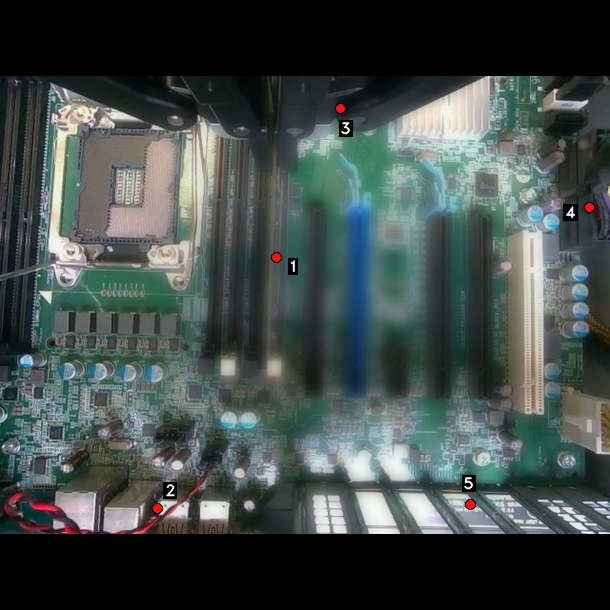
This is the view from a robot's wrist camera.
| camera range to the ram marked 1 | 18.9 centimetres |
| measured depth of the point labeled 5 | 16.7 centimetres |
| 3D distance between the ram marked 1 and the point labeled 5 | 14.6 centimetres |
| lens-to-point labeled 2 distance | 17.3 centimetres |
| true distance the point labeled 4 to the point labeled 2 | 24.4 centimetres |
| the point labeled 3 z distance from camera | 9.2 centimetres |
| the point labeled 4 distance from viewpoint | 17.2 centimetres |
